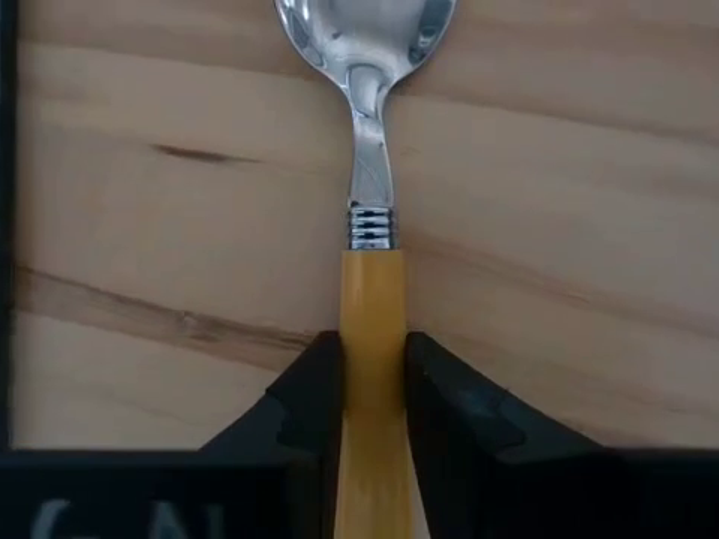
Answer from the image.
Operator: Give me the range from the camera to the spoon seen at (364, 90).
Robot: From the viewpoint of this photo, the spoon seen at (364, 90) is 0.105 metres away.
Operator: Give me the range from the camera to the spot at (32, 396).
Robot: From the viewpoint of this photo, the spot at (32, 396) is 0.116 metres away.
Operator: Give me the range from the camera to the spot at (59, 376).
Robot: From the viewpoint of this photo, the spot at (59, 376) is 0.116 metres away.
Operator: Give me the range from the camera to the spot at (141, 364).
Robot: From the viewpoint of this photo, the spot at (141, 364) is 0.115 metres away.
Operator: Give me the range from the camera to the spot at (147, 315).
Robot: From the viewpoint of this photo, the spot at (147, 315) is 0.115 metres away.
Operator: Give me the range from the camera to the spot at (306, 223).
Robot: From the viewpoint of this photo, the spot at (306, 223) is 0.113 metres away.
